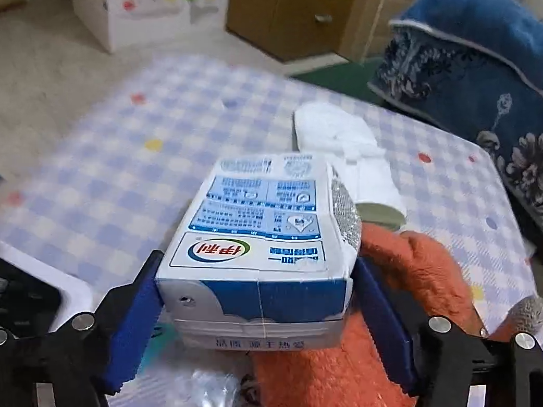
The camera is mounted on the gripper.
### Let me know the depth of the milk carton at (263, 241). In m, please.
0.12

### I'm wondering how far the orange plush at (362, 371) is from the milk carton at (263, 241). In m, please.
0.08

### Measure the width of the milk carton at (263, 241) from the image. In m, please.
0.07

